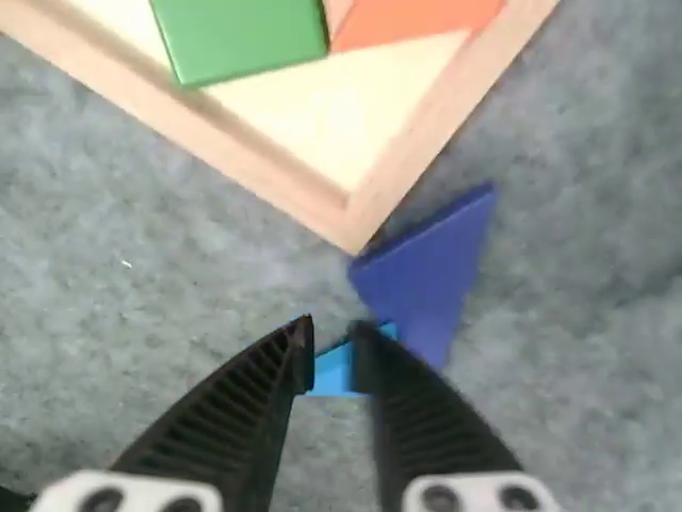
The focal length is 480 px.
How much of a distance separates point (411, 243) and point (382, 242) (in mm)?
12

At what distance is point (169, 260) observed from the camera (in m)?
0.14

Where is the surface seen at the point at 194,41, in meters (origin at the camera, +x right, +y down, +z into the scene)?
(-0.031, -0.046, 0.108)

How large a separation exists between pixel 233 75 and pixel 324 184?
0.114ft

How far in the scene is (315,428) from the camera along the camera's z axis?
17.0cm

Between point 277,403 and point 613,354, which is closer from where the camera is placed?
point 277,403

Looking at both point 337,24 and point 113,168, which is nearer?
point 337,24

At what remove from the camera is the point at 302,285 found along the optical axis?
0.15 metres

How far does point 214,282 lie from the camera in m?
0.15

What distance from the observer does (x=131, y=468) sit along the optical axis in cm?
7.7

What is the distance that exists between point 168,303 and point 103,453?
74 mm

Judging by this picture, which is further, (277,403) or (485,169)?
(485,169)

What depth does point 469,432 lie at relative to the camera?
0.09m

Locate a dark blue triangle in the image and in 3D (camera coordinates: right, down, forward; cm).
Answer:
(426, 272), at (2.5, 0.6, 13.3)

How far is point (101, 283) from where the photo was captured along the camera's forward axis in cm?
14.7

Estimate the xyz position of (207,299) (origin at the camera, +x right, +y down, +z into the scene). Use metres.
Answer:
(-0.039, 0.015, 0.149)

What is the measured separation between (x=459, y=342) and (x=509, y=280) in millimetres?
26

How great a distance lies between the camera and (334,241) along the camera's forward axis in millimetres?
129
